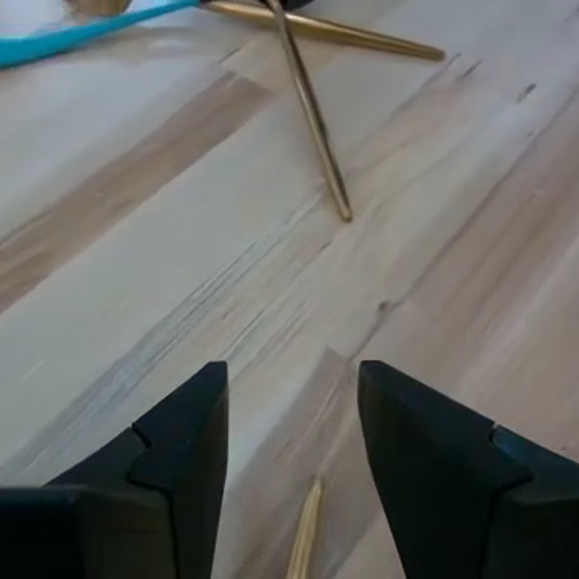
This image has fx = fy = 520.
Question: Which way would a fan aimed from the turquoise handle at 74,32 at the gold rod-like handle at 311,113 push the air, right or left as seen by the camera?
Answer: right

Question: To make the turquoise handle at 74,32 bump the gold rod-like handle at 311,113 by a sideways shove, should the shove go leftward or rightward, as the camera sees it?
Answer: rightward

